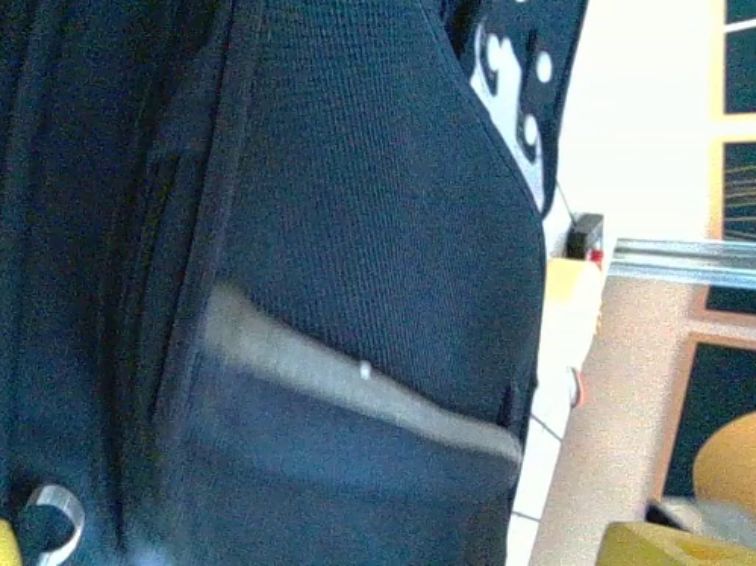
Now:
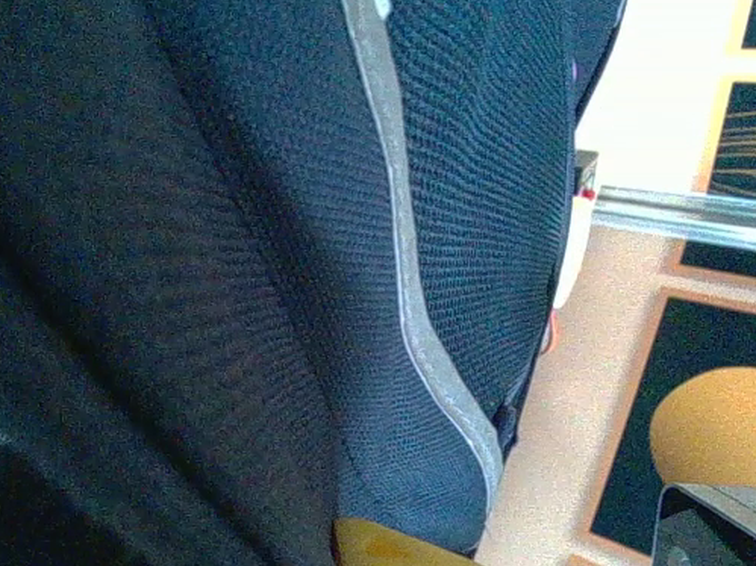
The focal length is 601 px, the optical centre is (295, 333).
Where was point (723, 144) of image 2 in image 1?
[728, 195]
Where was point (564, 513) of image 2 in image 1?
hidden
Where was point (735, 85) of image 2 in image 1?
[726, 145]
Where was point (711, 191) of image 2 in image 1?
[726, 237]
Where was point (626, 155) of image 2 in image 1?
[637, 210]
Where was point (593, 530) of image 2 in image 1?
out of view
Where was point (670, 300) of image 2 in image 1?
[699, 345]
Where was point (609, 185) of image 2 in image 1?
[625, 237]
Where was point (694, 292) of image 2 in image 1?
[722, 336]
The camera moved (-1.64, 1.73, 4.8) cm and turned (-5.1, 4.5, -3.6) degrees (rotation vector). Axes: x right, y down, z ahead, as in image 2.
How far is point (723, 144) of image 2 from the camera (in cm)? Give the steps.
Same point in image 1: (728, 195)
Lens distortion: small
Corrected for the turn = (728, 195) rotated by (5.1, -4.5, 3.6) degrees = (677, 172)
Disparity in x = 677 - 723 = -46 px
Pixels from centre = 677 - 295 = 382 px
Depth = (focal length · move right - pixels from centre · move ahead) / disparity = (601 · (-1.64) - 382 · 4.8) / (-46) = (-985.64 - 1833.6) / (-46) = -2819.24 / (-46) = 61.3 cm
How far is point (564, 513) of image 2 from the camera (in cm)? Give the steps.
Same point in image 1: hidden, so can't triangulate
Depth by eye ≈ 72.3 cm
